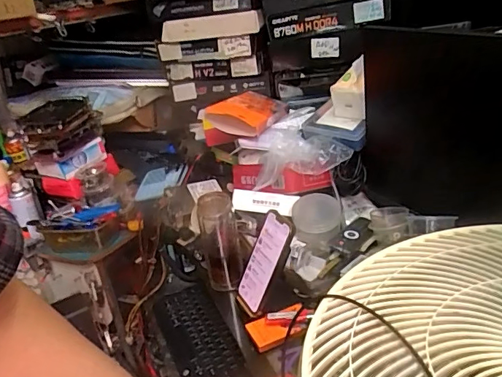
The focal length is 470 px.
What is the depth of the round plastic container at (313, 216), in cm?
82.0
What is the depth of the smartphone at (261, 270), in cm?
76.0
